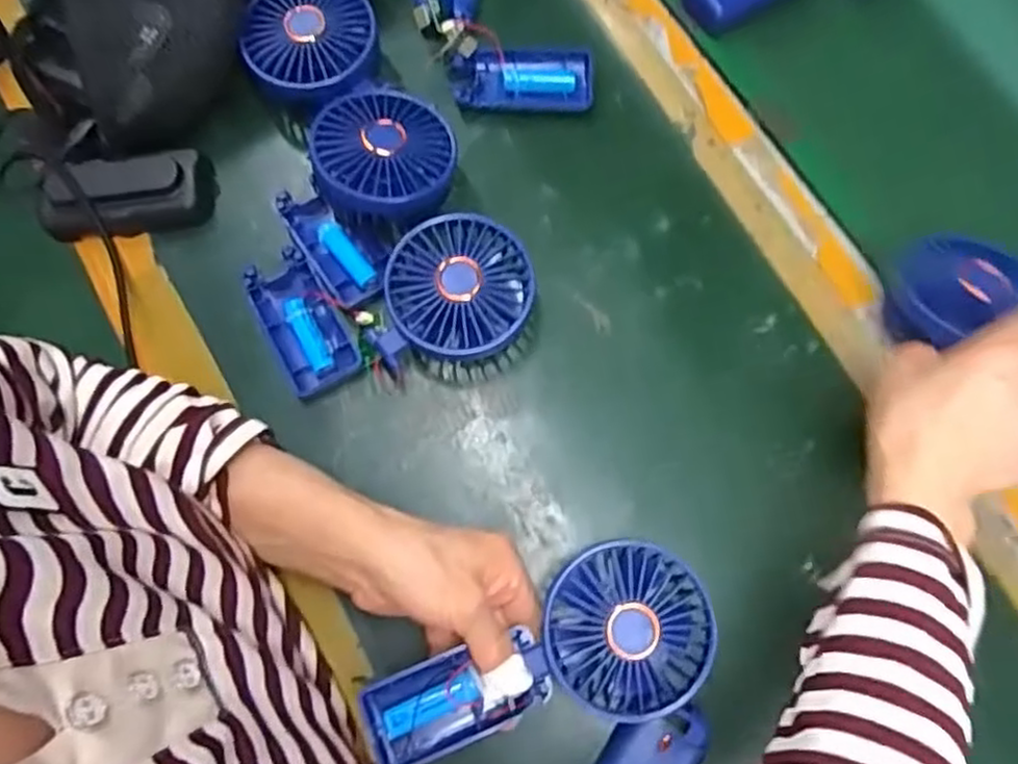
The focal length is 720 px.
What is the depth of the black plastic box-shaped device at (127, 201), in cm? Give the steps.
Edge pixels: (37, 209), (217, 185)
Actual size ≈ 11.7 cm
Size in the image = √((217 - 37)² + (209 - 185)²) = 182 px
Distance from the camera = focal length · actual size / size in the image = 720 · 11.7 / 182 = 46.3 cm
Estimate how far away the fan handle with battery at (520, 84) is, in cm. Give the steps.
Edge pixels: (449, 79), (593, 82)
Actual size ≈ 9.8 cm
Size in the image = √((593 - 449)² + (82 - 79)²) = 144 px
Distance from the camera = focal length · actual size / size in the image = 720 · 9.8 / 144 = 49.0 cm
